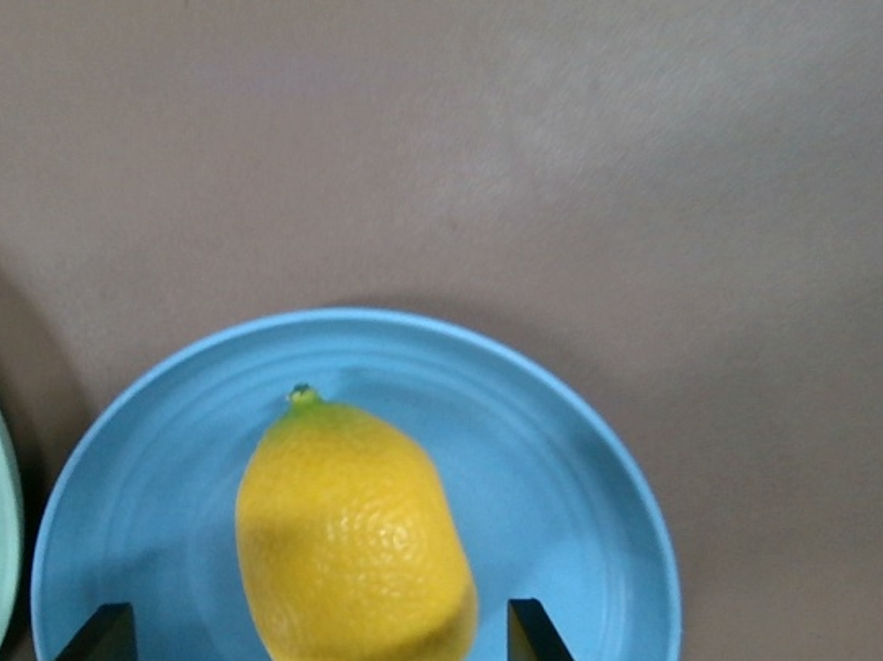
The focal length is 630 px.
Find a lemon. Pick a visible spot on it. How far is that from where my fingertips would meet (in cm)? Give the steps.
Where the fingertips would meet: pixel (322, 609), depth: about 16.4 cm
Lemon: pixel (351, 557), depth: about 15.1 cm
Forward = object depth - fingertip depth = 15.1 - 16.4 = -1.3 cm
Right of the fingertips: about 0.8 cm
Down from the fingertips: about -1.7 cm
Total distance = sqrt(forward^2 + right^2 + down^2) = sqrt((-1.3)^2 + 0.8^2 + (-1.7)^2) = 2.3 cm
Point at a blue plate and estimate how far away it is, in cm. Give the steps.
Location: (559, 519)
Opposite edges: (39, 538), (668, 538)
Size in the image = 668 - 39 = 629 px
Actual size: about 18.5 cm
Distance from the camera = focal length * actual size / size in the image = 630 * 18.5 / 629 = 18.5 cm
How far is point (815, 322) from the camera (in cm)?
19.4
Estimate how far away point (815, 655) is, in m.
0.21
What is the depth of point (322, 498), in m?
0.16
